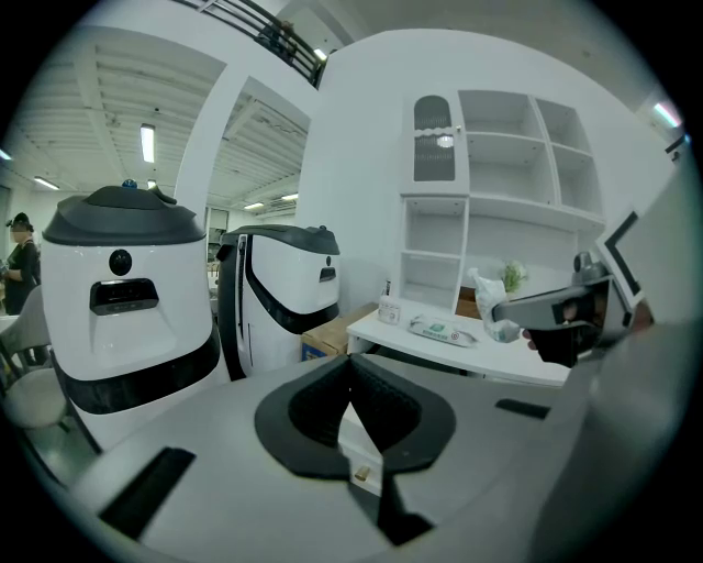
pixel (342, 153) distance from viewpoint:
1.115 m
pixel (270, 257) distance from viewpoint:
0.660 m
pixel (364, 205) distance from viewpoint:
1.049 m
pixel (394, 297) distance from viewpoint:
0.759 m
